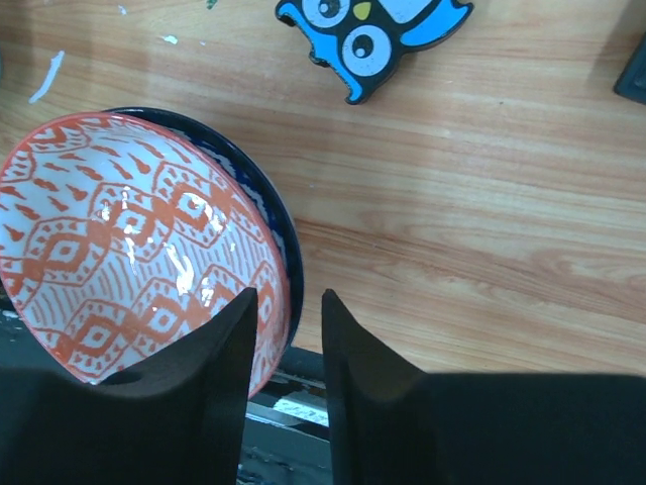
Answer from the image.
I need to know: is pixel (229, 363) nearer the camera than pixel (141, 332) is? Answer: Yep
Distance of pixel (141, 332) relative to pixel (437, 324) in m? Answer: 0.136
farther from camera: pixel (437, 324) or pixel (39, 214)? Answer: pixel (437, 324)
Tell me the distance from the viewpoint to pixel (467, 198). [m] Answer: 0.186
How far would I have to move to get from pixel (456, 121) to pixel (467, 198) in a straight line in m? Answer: 0.032
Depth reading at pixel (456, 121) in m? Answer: 0.178
